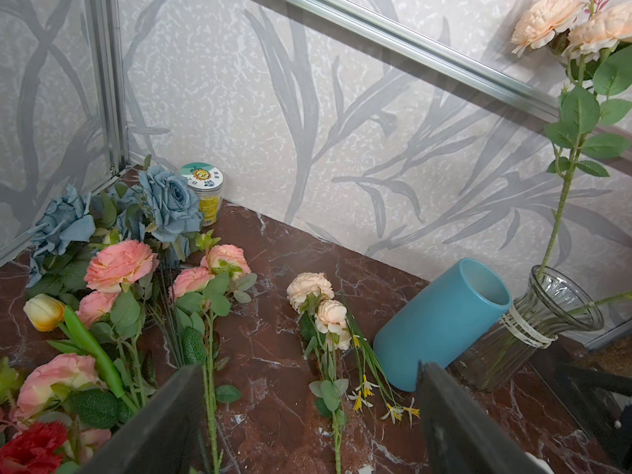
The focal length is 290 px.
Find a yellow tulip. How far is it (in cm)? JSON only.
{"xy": [45, 312], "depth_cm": 33.2}
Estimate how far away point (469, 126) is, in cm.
49.2
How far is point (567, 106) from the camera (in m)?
0.35
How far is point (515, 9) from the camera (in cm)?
39.6
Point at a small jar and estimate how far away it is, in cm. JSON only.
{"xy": [207, 189], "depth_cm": 50.6}
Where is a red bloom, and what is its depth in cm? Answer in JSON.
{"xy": [23, 449], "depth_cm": 21.8}
